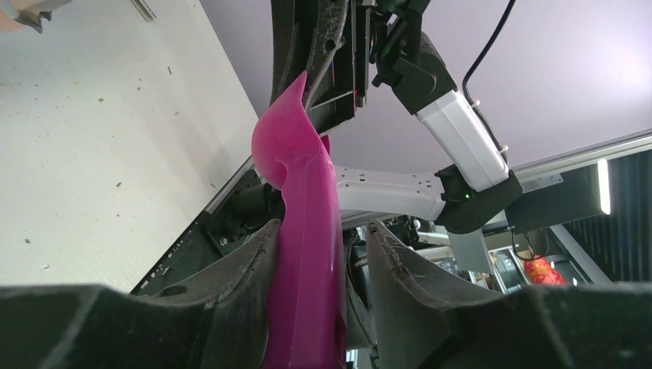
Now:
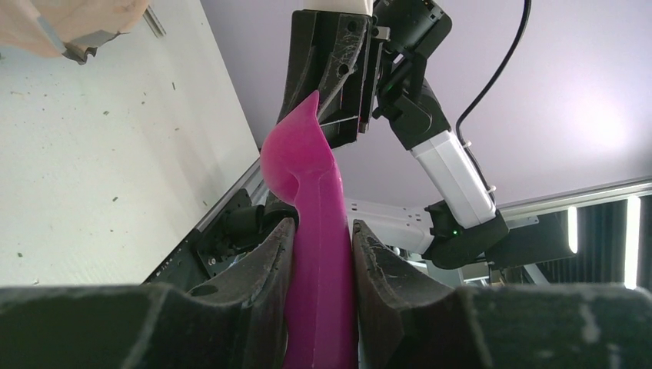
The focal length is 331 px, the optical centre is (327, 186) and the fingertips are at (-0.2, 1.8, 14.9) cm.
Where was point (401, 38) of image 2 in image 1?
out of view
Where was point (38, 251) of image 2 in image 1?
[46, 237]
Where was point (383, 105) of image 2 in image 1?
[382, 71]
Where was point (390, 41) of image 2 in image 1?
[378, 5]
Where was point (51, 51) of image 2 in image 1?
[9, 23]
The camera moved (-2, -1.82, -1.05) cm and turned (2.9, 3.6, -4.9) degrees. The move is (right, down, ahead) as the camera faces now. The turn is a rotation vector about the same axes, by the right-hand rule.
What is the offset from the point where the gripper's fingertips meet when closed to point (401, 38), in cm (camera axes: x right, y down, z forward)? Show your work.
Match in image 1: out of view, so can't triangulate
Depth by eye ≈ 31.3 cm
Right of the camera = (x - centre x) * depth / focal length = (401 - 327) * 31.3 / 331 = 7.0 cm
Down from the camera = (y - centre y) * depth / focal length = (38 - 186) * 31.3 / 331 = -14.0 cm
Offset = (right, down, depth) - fingertips = (7.0, -14.0, 31.3) - (-0.2, 1.8, 14.9) = (7.2, -15.8, 16.4) cm
Is that point where the fingertips would close? no
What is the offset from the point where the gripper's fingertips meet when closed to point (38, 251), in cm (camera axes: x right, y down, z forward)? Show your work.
Match in image 1: (46, 237)
Lens distortion: small
Corrected for the turn = (46, 237) rotated by (-2.9, -3.6, 4.9) degrees = (1, 231)
Disparity in x = 1 - 38 = -37 px
Pixels from centre = 1 - 327 = -326 px
Depth = (focal length * move right - pixels from centre * move ahead) / disparity = (331 * (-2) - (-326) * (-1.05)) / (-37) = (-662 - 342.3) / (-37) = -1004.3 / (-37) = 27.1 cm
Right of the camera ≈ -24.0 cm
Down from the camera ≈ 5.4 cm
Offset = (right, down, depth) - fingertips = (-24.0, 5.4, 27.1) - (-0.2, 1.8, 14.9) = (-23.8, 3.6, 12.2) cm
Is that point where the fingertips would close? no
